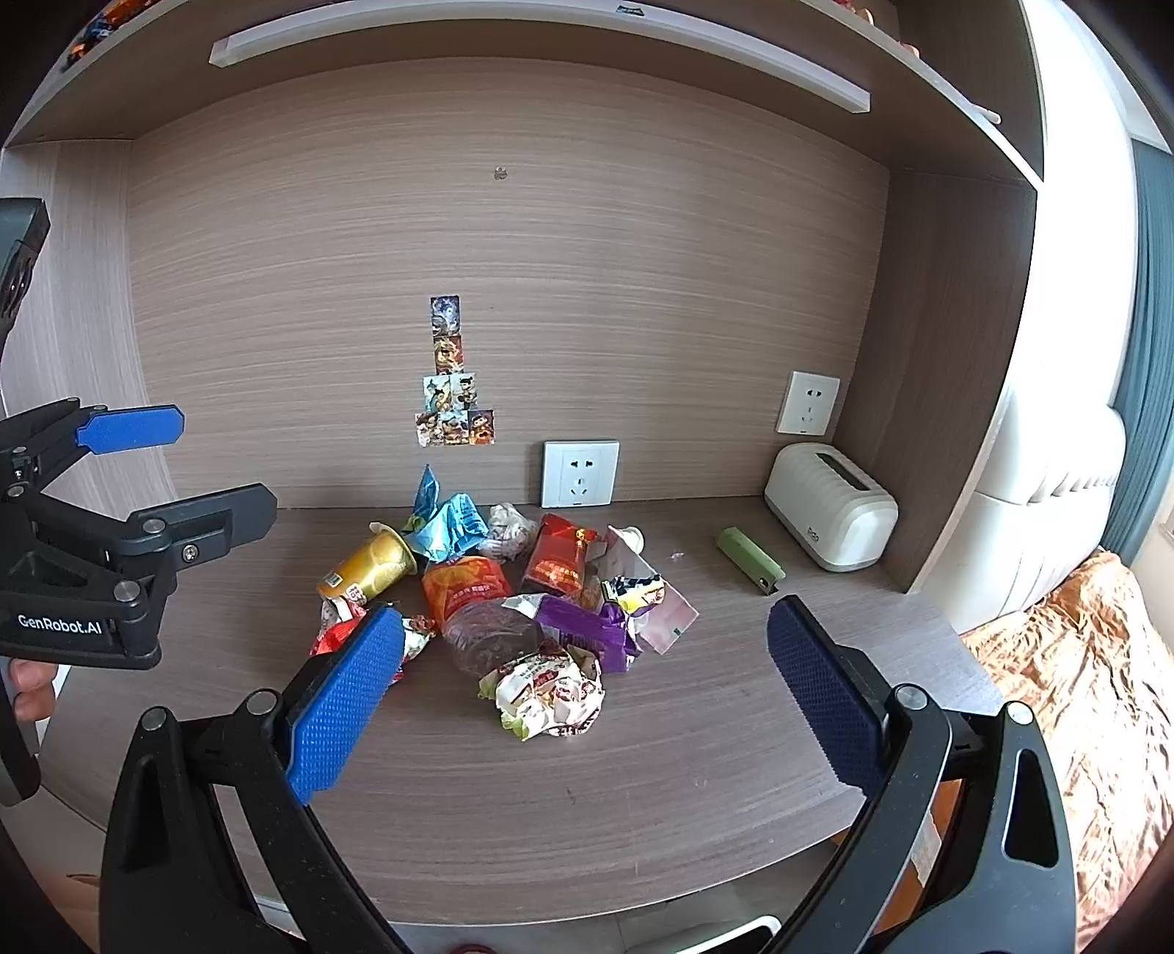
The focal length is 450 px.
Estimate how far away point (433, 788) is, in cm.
23.7
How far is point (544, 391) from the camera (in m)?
0.470
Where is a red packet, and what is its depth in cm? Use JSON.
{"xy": [563, 562], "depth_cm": 40.3}
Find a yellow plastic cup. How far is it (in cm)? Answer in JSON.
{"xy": [367, 574], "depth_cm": 35.9}
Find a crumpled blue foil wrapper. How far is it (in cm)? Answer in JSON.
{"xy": [445, 522], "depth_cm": 39.5}
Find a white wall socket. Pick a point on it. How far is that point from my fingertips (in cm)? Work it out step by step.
Where the fingertips would meet: pixel (589, 605), depth ~ 12.9 cm
White wall socket: pixel (580, 474), depth ~ 51.9 cm
Ahead = object depth - fingertip depth = 51.9 - 12.9 = 39.0 cm
Right of the fingertips ~ -0.7 cm
Down from the fingertips ~ -4.4 cm
Distance = sqrt(ahead**2 + right**2 + down**2) = sqrt(39.0**2 + (-0.7)**2 + (-4.4)**2) = 39.3 cm
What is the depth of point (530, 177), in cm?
35.0
